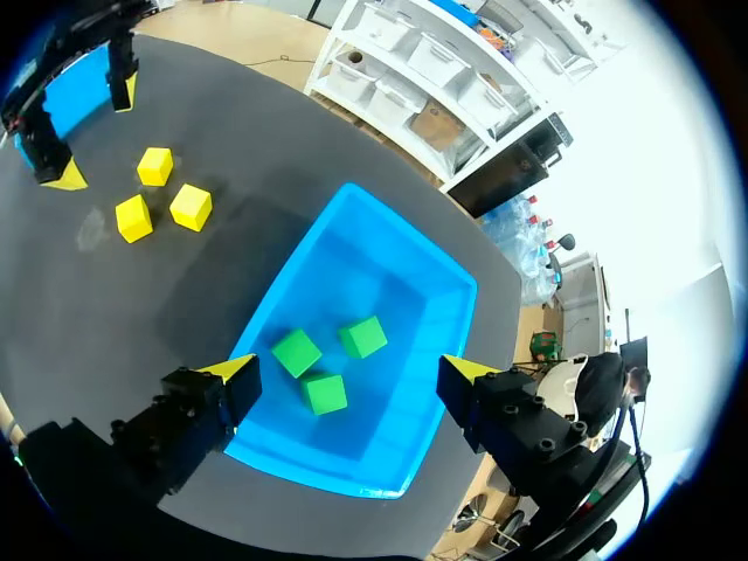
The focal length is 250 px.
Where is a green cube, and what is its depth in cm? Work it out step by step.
Pixel: (297, 353)
Edges: (284, 338), (309, 367)
Size in the image = √((309 - 284)² + (367 - 338)²) = 38 px
Real size ≈ 3.0 cm
Distance = focal length · real size / size in the image = 250 · 3.0 / 38 = 19.7 cm
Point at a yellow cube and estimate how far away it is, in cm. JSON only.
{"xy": [191, 207], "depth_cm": 17.6}
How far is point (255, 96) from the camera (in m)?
0.274
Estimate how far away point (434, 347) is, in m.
0.231
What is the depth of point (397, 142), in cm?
130.6
